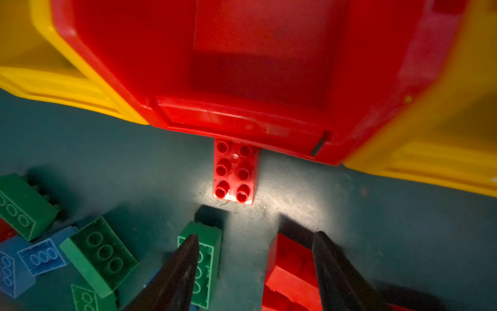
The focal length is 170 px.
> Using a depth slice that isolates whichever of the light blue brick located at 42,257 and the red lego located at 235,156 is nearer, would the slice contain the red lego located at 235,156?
yes
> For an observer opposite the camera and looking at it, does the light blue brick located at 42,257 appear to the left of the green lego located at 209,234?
no
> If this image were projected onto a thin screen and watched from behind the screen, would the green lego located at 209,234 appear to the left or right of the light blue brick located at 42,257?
left
